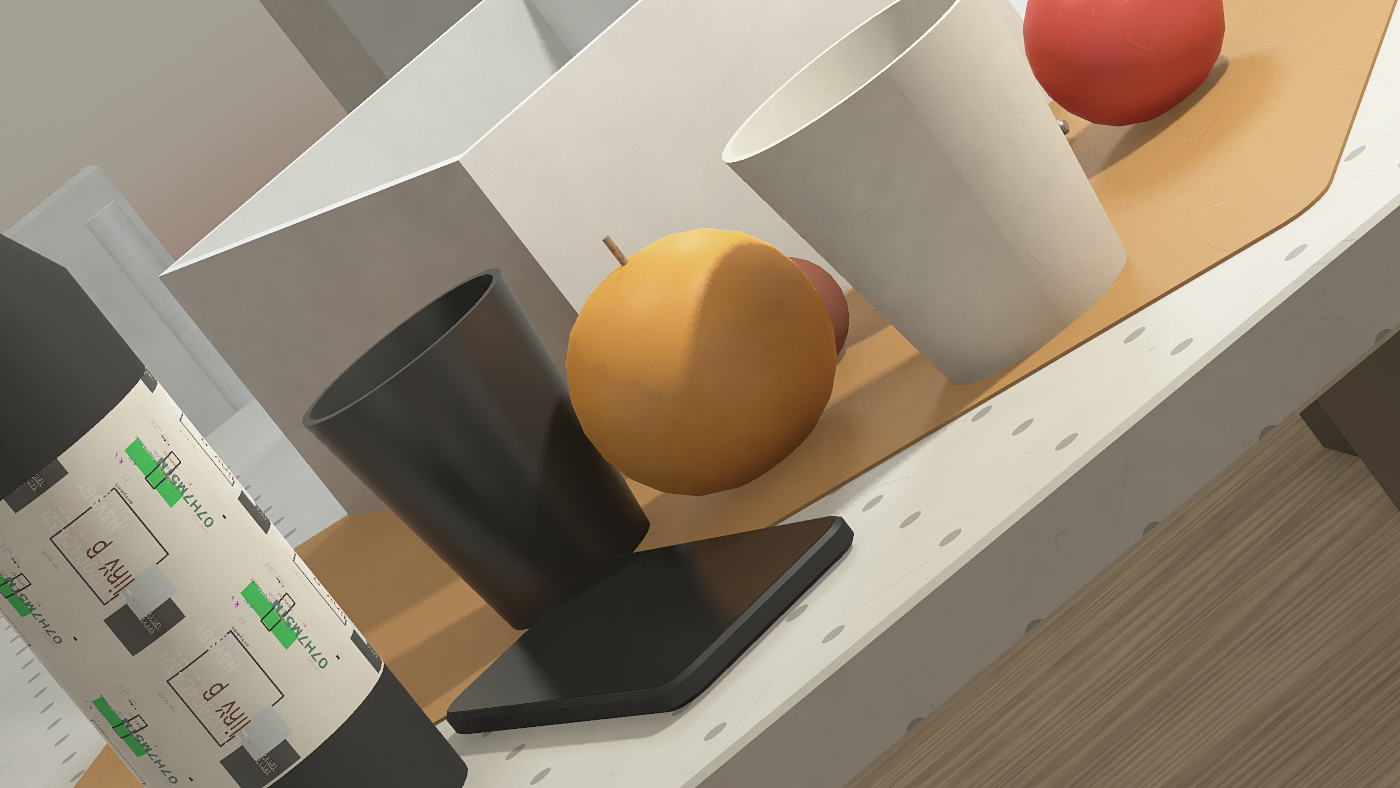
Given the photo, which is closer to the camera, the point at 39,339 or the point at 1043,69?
the point at 39,339

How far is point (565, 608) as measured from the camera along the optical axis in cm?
131.2

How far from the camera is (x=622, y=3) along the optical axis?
1.696 metres

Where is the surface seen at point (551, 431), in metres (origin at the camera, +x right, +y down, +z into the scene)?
(-0.046, 0.012, 1.339)

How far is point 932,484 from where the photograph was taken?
120.1cm

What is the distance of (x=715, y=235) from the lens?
131.3cm

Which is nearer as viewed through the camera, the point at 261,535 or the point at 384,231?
the point at 261,535

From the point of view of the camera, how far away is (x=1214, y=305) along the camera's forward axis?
116.9 centimetres

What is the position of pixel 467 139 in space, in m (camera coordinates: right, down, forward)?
(-0.092, -0.101, 1.732)

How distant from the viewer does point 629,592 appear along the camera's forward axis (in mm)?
1278

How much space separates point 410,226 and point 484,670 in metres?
0.188

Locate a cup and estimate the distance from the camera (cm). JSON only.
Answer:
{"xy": [481, 449], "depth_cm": 132.8}

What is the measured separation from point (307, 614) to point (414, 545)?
33.9 cm

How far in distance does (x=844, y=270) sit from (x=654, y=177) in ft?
0.640

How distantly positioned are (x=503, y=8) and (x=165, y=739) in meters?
0.582

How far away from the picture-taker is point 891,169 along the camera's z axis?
4.004 feet

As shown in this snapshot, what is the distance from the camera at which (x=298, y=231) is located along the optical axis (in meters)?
1.544

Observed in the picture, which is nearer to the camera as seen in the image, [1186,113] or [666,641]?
[666,641]
